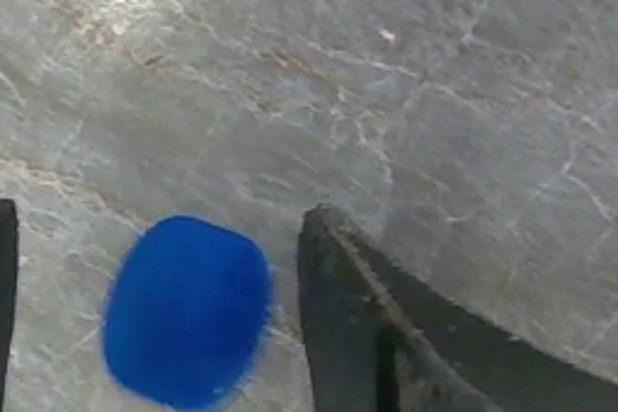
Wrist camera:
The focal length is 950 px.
Query: Please check if the blue cap near <187, 306>'s width goes beyond 5.6 cm.
Result: No.
Query: Depth to the blue cap near <187, 306>, please. I need it in cm.
Result: ~18.3 cm.
